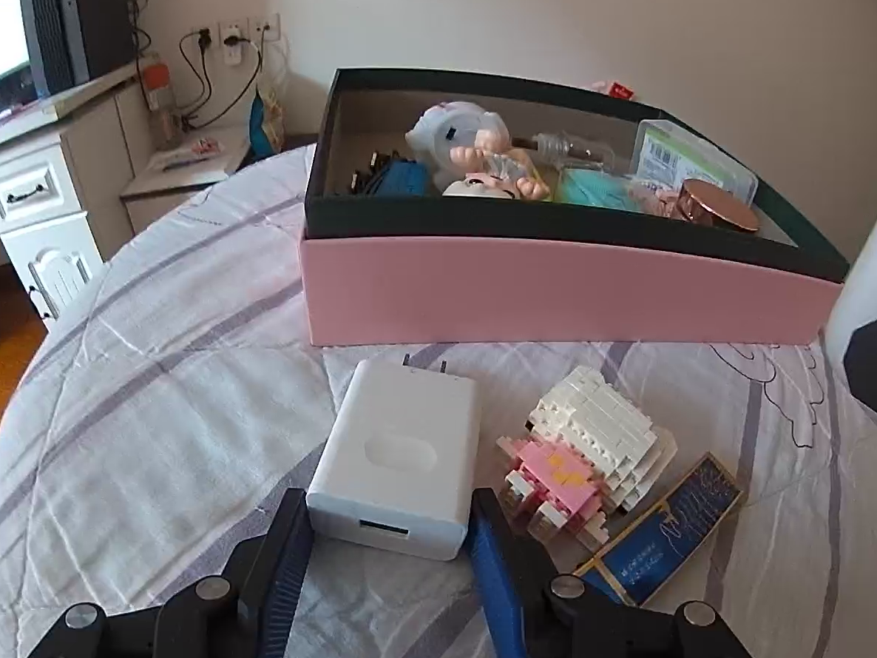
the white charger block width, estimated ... 0.038 m
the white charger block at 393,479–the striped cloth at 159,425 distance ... 0.083 m
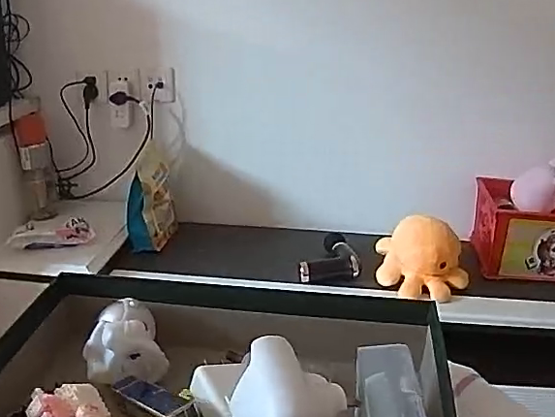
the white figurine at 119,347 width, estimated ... 0.046 m
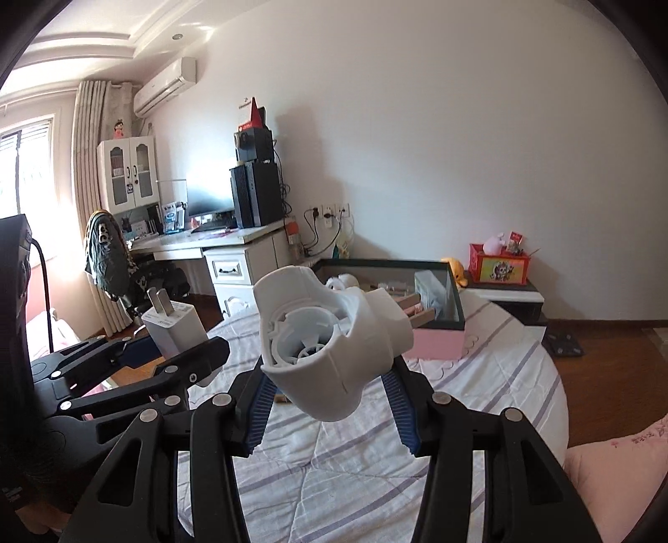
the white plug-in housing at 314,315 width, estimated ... 0.057 m
